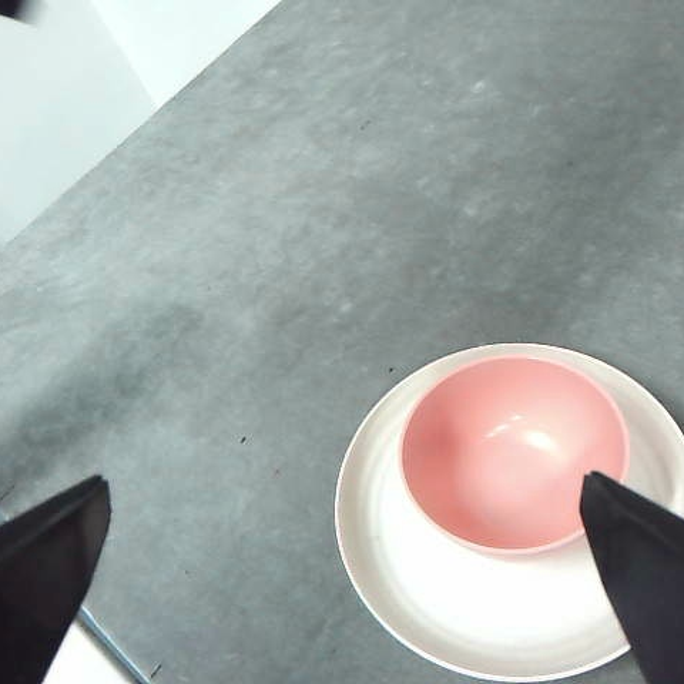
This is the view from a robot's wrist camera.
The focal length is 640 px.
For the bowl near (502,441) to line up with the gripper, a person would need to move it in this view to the left.
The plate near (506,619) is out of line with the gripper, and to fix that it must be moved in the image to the left.
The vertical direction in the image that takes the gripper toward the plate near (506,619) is down.
